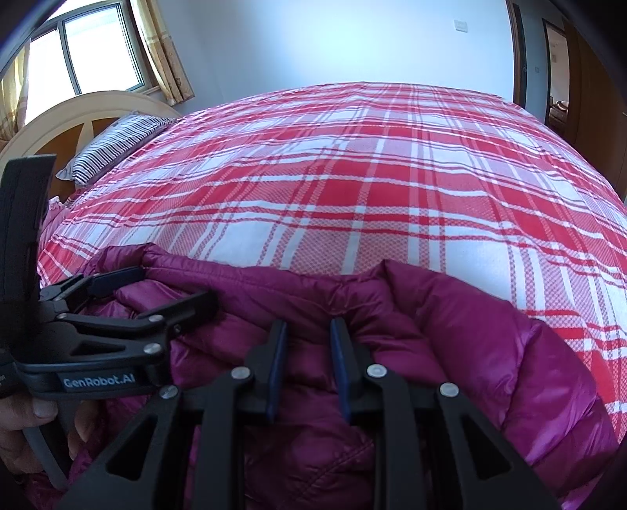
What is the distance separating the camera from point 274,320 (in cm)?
11.4

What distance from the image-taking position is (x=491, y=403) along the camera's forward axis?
6.5 centimetres

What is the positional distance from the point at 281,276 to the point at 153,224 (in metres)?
0.20

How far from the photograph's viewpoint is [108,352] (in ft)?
0.22

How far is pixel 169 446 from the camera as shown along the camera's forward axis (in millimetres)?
41

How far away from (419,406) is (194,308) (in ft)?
0.37

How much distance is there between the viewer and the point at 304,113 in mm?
409

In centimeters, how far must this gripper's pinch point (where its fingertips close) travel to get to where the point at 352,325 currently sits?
3.0

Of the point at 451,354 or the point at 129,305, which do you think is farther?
the point at 129,305

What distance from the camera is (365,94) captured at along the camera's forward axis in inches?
19.44

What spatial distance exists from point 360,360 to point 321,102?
0.57 meters

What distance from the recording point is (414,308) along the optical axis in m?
0.10

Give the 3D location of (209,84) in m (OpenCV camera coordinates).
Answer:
(-0.872, -1.648, 1.559)

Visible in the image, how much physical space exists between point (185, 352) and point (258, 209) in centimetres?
12.4

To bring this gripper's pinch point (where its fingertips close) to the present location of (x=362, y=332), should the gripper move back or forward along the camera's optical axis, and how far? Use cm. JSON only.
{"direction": "back", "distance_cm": 2.3}

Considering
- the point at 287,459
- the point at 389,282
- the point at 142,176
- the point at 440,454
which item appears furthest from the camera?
the point at 142,176

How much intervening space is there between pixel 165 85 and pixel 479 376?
6.251 feet

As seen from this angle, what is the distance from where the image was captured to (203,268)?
148 mm

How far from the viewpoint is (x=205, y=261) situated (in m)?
0.15

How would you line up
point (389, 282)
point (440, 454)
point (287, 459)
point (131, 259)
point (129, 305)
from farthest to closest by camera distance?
point (131, 259) → point (129, 305) → point (389, 282) → point (287, 459) → point (440, 454)

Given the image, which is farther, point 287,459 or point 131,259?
point 131,259

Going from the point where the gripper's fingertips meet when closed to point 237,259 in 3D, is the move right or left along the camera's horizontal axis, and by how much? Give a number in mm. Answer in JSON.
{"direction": "left", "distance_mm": 47}

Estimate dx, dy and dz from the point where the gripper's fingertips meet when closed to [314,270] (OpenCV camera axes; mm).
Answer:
(4, -35, 9)

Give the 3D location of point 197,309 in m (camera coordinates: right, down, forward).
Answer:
(-0.058, 0.022, 0.118)

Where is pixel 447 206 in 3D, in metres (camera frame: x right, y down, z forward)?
(0.105, -0.045, 0.152)

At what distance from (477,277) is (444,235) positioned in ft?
0.12
